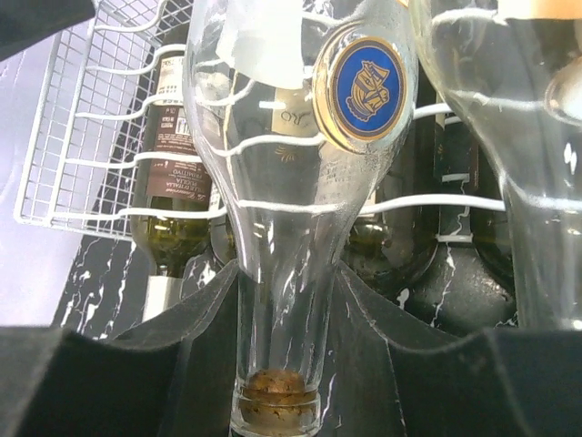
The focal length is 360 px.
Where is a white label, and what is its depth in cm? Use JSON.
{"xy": [170, 68], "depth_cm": 30.6}
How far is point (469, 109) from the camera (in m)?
0.125
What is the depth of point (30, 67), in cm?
42.3
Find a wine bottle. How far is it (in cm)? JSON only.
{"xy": [489, 227], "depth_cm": 18.0}
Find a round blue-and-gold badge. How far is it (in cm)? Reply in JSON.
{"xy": [366, 91], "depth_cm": 11.1}
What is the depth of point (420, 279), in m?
0.247
